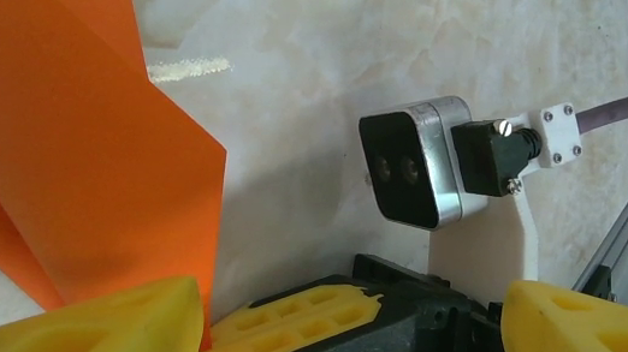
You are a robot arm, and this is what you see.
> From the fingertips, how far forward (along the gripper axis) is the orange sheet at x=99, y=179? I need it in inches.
0.9 inches
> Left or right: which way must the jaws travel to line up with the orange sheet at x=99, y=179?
left
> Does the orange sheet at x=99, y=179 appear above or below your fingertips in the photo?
above
